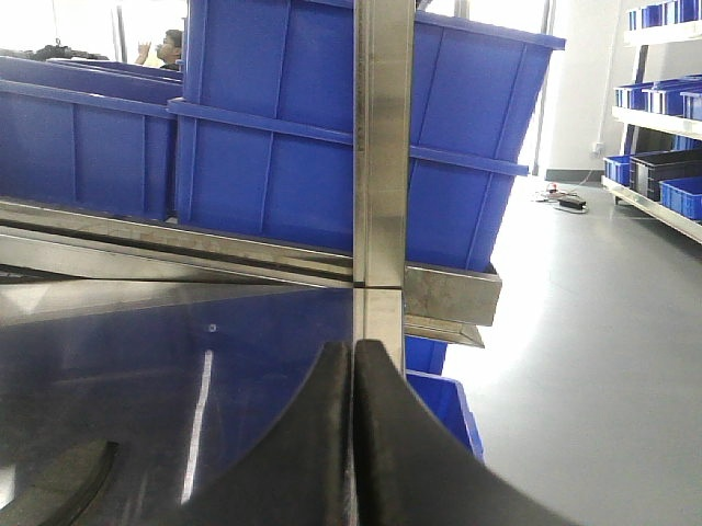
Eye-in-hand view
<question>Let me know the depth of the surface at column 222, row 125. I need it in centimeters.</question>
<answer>The depth is 72.4 centimeters.</answer>
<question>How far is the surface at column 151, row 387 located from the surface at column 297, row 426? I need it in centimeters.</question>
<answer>~42.5 centimeters</answer>
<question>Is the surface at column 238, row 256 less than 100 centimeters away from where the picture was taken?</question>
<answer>yes</answer>
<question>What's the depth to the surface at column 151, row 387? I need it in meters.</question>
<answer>0.463 meters or so.</answer>
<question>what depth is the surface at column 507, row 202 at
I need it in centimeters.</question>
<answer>Looks like 73.6 centimeters.</answer>
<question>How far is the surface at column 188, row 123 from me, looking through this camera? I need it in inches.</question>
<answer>Its depth is about 28.5 inches.</answer>
